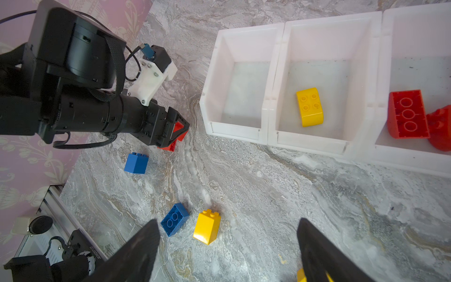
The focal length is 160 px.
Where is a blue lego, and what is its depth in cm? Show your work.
Position in the image: (177, 215)
Edges: (164, 230), (184, 208)
Apparent size = sqrt((184 - 164)**2 + (230 - 208)**2) = 30 px
Actual size ~ 5.6 cm
Distance from the camera = focal length * actual size / apparent size = 160 * 5.6 / 30 = 29.9 cm
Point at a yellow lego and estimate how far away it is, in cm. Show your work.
Position in the image: (310, 108)
Edges: (307, 89), (313, 125)
Apparent size = sqrt((313 - 307)**2 + (125 - 89)**2) = 36 px
Actual size ~ 6.0 cm
Distance from the camera = focal length * actual size / apparent size = 160 * 6.0 / 36 = 26.7 cm
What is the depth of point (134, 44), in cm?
53.2
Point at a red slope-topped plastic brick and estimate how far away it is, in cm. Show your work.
Position in the image: (406, 119)
Edges: (405, 91), (409, 138)
Apparent size = sqrt((409 - 405)**2 + (138 - 91)**2) = 47 px
Actual size ~ 6.3 cm
Distance from the camera = focal length * actual size / apparent size = 160 * 6.3 / 47 = 21.4 cm
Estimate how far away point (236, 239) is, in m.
0.279
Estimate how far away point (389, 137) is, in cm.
23.4
